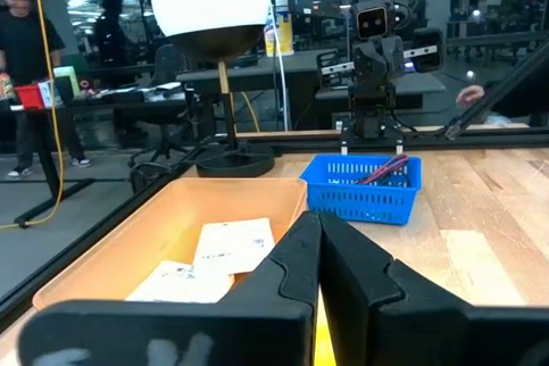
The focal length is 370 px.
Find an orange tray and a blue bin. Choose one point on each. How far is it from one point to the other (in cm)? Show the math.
Orange tray: at (156, 235), depth ≈ 45.0 cm
Blue bin: at (371, 202), depth ≈ 46.2 cm
Offset in the image plane ≈ 26.9 cm
Depth offset = 46.2 − 45.0 = 1.2 cm
Total distance = √(offset in the image plane² + depth offset²) = √(26.9² + 1.2²) = 26.9 cm
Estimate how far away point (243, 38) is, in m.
0.622
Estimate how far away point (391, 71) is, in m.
0.509
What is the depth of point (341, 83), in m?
0.575
